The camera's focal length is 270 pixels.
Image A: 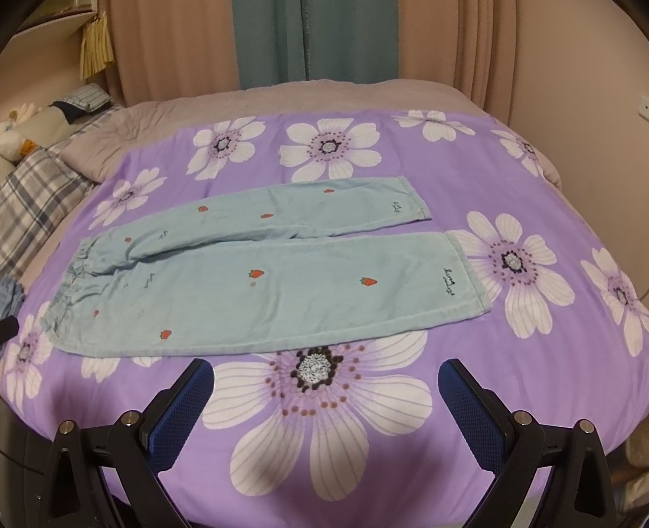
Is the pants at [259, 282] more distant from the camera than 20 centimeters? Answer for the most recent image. Yes.
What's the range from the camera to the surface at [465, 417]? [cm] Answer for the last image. Around 7.6 centimeters.
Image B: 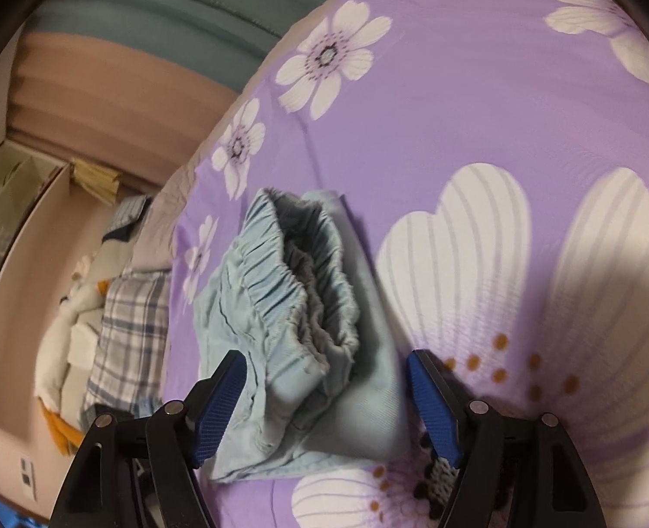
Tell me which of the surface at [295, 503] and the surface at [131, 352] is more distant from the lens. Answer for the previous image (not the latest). The surface at [131, 352].
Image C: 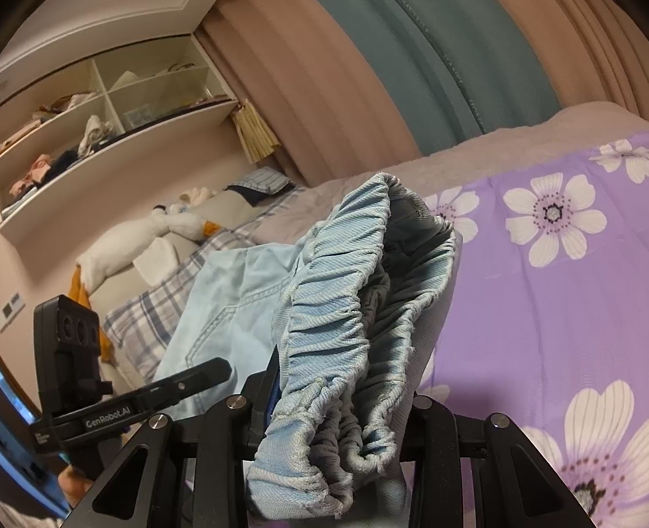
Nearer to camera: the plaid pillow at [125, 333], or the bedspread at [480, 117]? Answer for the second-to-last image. The bedspread.
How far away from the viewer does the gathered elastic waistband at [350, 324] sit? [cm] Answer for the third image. Around 6.7 centimeters.
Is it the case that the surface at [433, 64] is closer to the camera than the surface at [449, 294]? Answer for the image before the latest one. No.
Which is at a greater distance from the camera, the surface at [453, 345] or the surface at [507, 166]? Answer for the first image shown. The surface at [507, 166].
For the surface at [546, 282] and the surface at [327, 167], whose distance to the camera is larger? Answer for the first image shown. The surface at [327, 167].
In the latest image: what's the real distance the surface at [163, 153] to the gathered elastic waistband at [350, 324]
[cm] Around 174.8 centimeters.
